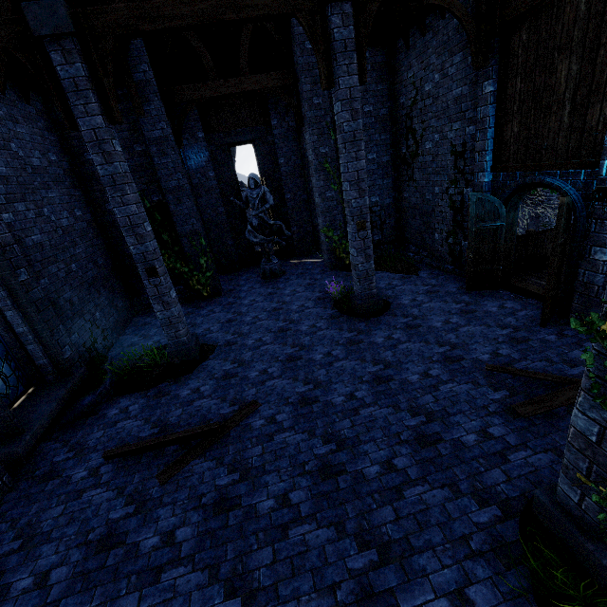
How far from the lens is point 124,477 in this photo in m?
4.82

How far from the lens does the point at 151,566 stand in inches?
141

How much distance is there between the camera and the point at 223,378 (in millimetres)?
6789

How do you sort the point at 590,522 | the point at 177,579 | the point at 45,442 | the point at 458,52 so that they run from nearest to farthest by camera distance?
the point at 590,522 → the point at 177,579 → the point at 45,442 → the point at 458,52

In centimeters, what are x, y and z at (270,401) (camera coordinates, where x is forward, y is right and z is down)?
(584, -63, 189)

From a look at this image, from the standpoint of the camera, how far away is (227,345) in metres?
8.15

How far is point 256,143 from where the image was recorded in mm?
13047

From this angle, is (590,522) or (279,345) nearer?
(590,522)

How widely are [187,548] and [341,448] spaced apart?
233 centimetres

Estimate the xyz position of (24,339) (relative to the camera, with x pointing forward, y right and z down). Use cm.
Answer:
(621, -572, 73)

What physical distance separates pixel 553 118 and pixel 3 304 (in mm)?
11275

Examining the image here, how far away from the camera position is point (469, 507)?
356cm

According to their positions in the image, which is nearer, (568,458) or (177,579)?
(568,458)

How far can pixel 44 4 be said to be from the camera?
4863 mm

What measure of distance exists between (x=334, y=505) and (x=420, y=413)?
2034mm

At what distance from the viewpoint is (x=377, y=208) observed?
12.2 metres

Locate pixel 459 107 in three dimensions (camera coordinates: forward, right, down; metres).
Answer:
(8.00, 4.11, -5.16)

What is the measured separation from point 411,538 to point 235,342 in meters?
5.91

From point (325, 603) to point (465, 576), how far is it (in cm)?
141

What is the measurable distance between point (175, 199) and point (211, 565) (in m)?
10.0

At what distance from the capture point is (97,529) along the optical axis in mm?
4113

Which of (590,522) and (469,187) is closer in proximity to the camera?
(590,522)

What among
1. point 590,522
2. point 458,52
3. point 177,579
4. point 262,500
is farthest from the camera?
point 458,52
